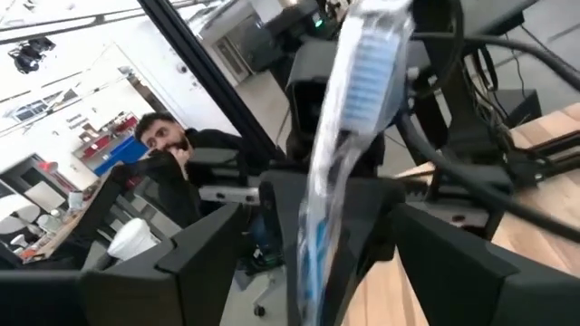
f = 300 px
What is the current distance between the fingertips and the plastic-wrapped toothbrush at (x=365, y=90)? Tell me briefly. The plastic-wrapped toothbrush at (x=365, y=90) sits 4.9 cm from the gripper's fingertips.
